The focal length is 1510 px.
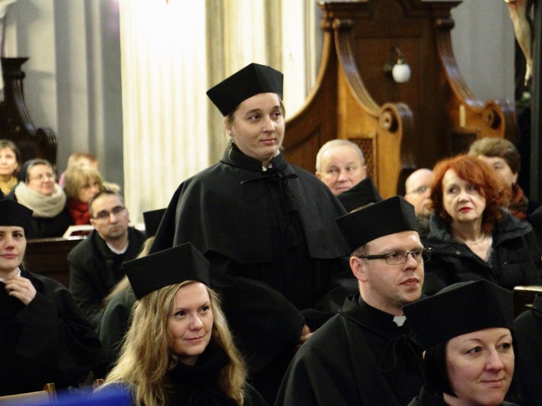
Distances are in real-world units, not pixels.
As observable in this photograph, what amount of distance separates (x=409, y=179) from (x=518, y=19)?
1323 mm

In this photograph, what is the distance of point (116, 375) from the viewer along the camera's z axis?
5.35 meters

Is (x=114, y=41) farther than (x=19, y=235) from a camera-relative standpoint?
Yes

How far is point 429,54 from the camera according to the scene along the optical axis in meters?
12.6

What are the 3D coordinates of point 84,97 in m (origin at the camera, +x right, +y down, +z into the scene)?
(-2.44, -1.38, 19.68)

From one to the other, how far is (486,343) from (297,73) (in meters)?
8.74

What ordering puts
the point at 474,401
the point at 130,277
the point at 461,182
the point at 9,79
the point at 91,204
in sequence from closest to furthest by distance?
the point at 474,401, the point at 130,277, the point at 461,182, the point at 91,204, the point at 9,79

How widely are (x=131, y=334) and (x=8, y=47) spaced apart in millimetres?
13873

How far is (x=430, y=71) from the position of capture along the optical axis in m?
12.6

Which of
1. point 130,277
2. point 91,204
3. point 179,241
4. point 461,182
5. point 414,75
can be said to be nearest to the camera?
point 130,277

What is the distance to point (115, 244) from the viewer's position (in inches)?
382

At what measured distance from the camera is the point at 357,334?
5.49 metres

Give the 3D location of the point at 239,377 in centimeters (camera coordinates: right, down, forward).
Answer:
(-11, 62, 531)

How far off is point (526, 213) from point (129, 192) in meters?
6.71

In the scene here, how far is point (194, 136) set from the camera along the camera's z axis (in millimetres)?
13903

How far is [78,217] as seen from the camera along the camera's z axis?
1314 cm

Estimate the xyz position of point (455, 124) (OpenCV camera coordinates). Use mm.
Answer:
(1506, -640, 12325)

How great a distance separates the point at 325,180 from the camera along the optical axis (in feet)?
28.9

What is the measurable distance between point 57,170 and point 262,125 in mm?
12781

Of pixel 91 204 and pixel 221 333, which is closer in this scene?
pixel 221 333

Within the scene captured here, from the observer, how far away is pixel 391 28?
12450 millimetres

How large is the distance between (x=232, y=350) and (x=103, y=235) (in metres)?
4.44

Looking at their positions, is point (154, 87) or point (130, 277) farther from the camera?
point (154, 87)
